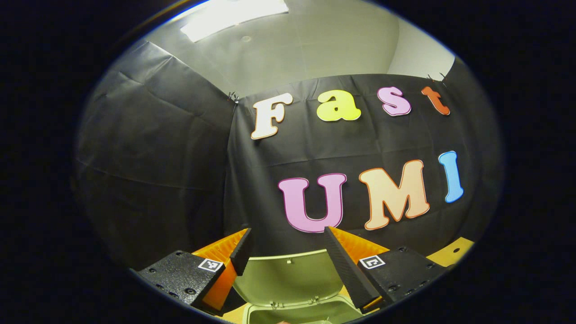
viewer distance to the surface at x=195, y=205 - 0.50 m.
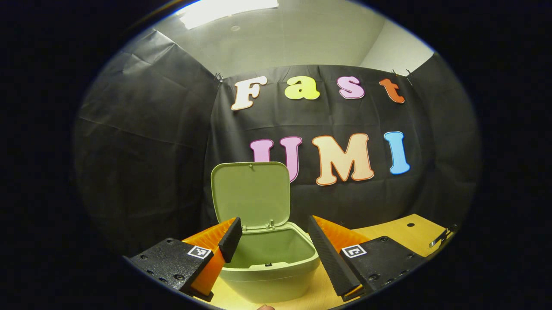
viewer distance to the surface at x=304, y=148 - 0.73 m.
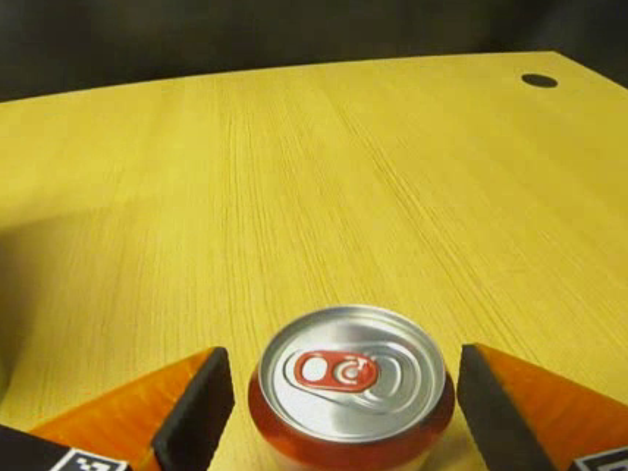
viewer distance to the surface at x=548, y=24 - 0.58 m.
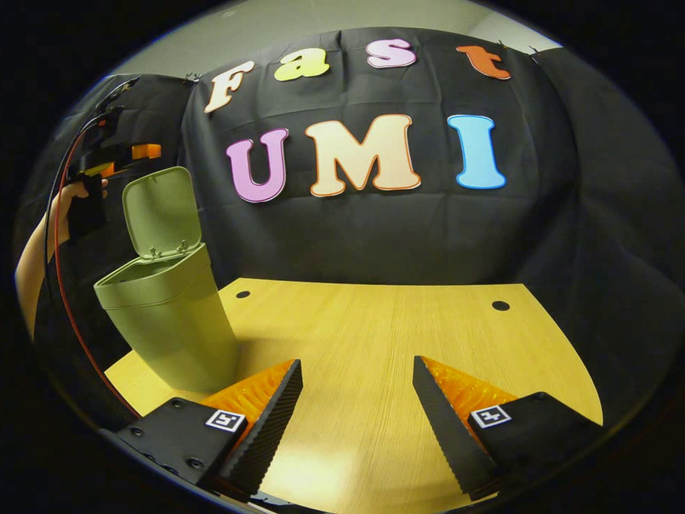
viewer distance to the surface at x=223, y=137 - 0.77 m.
